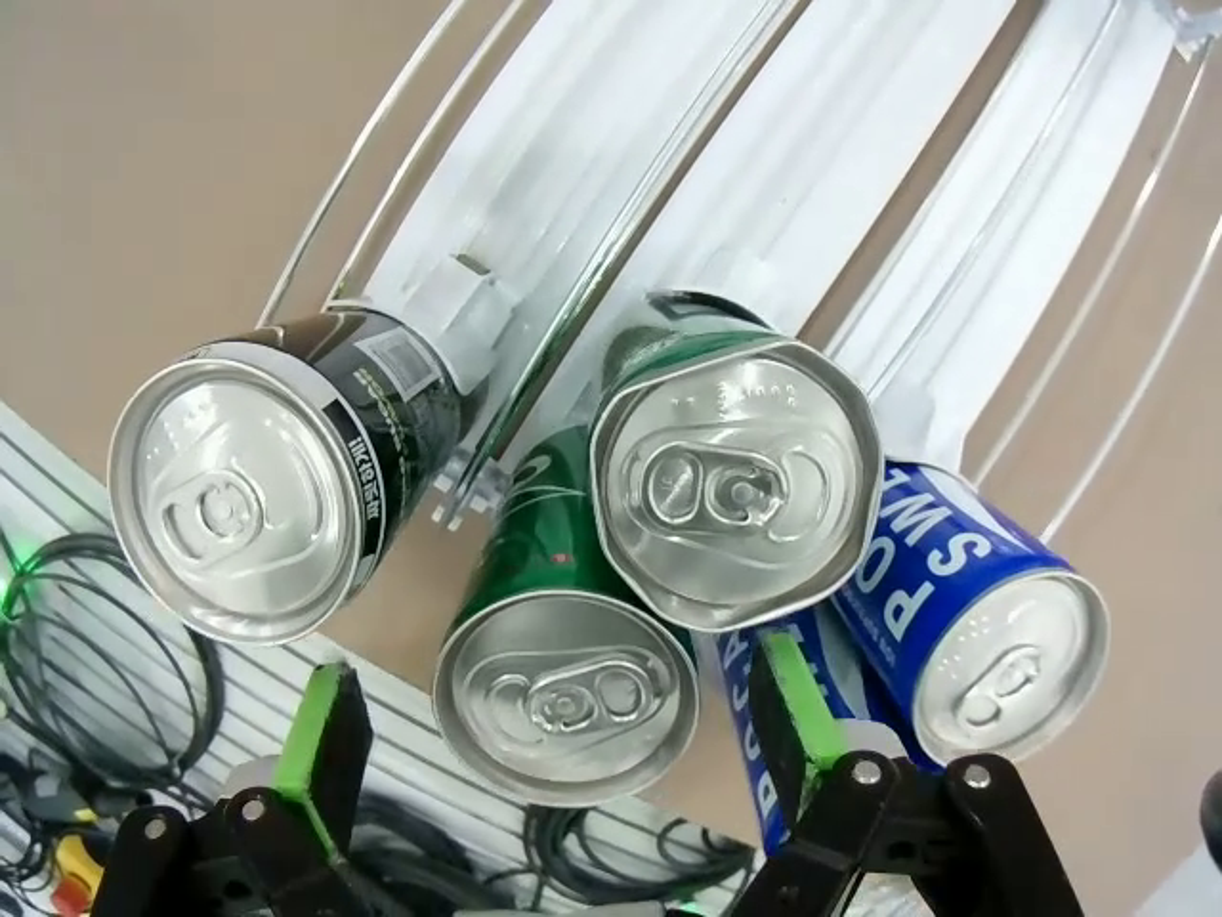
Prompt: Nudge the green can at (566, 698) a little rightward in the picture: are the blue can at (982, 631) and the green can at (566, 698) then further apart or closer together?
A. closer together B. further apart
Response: A. closer together

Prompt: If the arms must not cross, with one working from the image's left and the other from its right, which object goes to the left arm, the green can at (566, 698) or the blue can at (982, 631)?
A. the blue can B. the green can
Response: B. the green can

